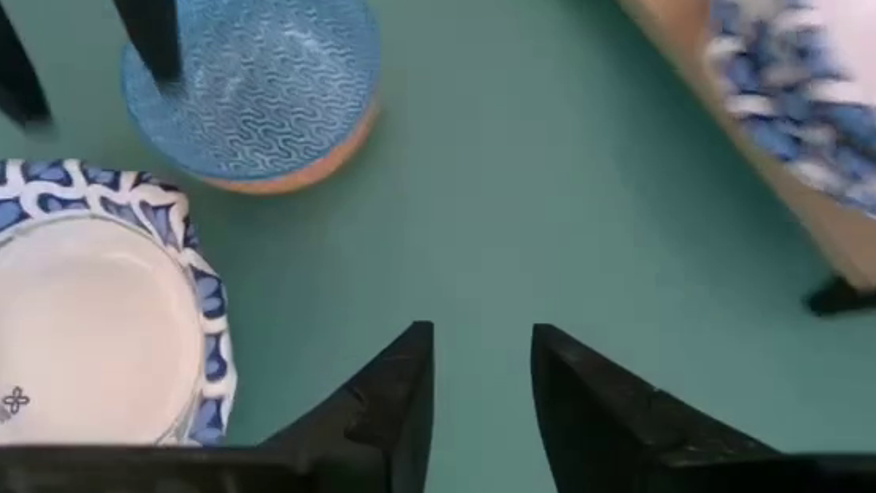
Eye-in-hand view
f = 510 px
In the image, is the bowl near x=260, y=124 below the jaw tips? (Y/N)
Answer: N
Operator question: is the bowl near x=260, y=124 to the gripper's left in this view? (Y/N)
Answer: Y
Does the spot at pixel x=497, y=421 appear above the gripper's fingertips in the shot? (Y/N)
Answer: N
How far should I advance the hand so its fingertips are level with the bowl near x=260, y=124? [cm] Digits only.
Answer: 16.6
